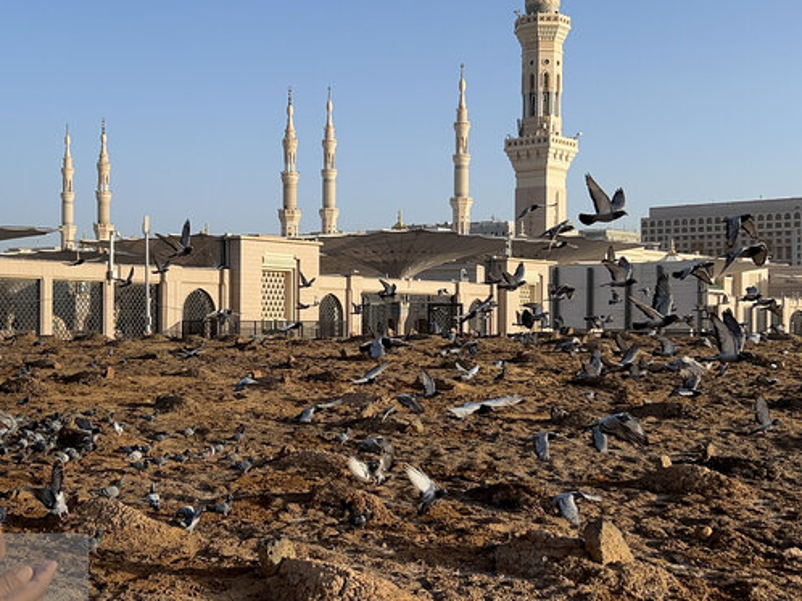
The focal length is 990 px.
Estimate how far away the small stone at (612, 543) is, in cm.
579.7
